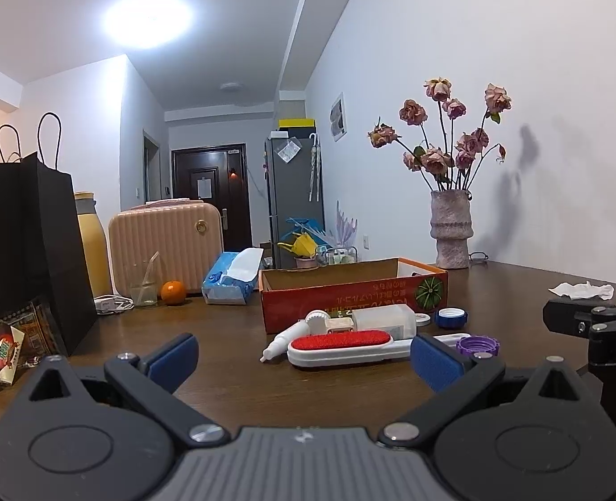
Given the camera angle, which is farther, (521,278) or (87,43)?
(87,43)

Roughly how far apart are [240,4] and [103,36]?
1294 mm

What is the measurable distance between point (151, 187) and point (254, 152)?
5.686 ft

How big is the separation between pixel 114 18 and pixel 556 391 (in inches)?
125.69

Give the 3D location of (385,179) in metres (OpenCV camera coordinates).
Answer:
(0.462, -0.425, 1.929)

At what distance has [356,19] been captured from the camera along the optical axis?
1.95m

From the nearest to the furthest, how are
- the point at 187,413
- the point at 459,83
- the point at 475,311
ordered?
the point at 187,413
the point at 475,311
the point at 459,83

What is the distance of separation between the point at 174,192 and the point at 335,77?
329.9 cm

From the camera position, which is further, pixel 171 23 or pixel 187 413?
pixel 171 23

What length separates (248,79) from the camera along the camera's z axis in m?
3.80

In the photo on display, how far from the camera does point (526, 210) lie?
0.86 metres

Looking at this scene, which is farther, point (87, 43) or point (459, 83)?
point (87, 43)

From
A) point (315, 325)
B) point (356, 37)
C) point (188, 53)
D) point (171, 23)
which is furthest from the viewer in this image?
point (188, 53)

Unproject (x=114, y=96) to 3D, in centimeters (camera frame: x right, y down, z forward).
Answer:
(-187.1, -150.1, 258.7)

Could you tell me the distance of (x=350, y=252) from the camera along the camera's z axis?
2550mm

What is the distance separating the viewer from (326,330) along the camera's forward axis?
44.1cm

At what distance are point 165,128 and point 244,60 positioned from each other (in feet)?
6.67

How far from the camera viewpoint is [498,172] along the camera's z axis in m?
0.96

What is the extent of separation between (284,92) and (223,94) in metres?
0.91

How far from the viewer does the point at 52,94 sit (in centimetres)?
241.9

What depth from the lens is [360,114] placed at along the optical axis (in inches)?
87.44

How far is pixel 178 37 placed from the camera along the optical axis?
8.275 ft

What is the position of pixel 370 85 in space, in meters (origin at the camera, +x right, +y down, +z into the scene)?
(0.405, -1.070, 1.954)
